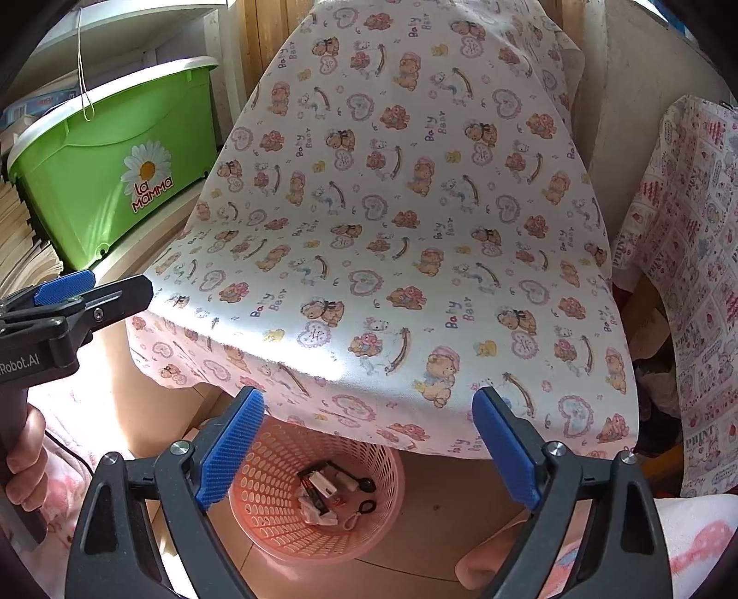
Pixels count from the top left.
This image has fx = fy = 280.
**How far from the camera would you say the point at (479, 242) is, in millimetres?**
305 millimetres

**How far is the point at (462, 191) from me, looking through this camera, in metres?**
0.307 metres

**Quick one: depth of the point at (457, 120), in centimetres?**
25.6 centimetres

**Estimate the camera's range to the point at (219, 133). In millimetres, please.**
501 millimetres

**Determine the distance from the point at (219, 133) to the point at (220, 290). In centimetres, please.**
50.0 centimetres

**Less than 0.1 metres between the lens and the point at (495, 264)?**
no

